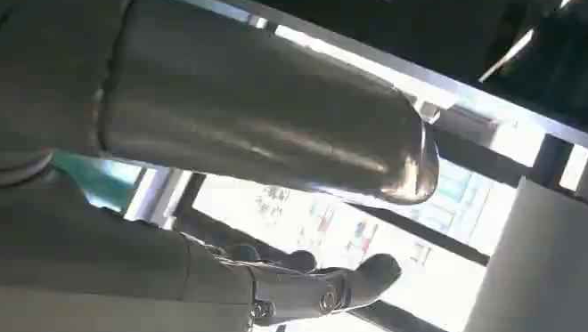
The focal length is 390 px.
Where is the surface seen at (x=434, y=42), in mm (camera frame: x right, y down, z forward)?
(142, -125, 382)

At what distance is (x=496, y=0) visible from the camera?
37.4cm

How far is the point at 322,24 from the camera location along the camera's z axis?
0.404 m

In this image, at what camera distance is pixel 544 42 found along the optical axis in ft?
1.203

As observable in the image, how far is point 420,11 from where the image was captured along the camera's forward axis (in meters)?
0.385

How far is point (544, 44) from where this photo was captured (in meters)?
0.367

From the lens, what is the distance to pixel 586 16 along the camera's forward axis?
0.362 meters

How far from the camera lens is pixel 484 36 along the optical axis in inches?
14.77

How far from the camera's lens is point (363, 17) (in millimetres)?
393

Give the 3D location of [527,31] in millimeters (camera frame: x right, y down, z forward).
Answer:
(231, -133, 369)

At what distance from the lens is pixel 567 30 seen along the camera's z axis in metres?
0.364

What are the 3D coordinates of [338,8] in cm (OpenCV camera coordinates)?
(4.6, -16.4, 39.7)
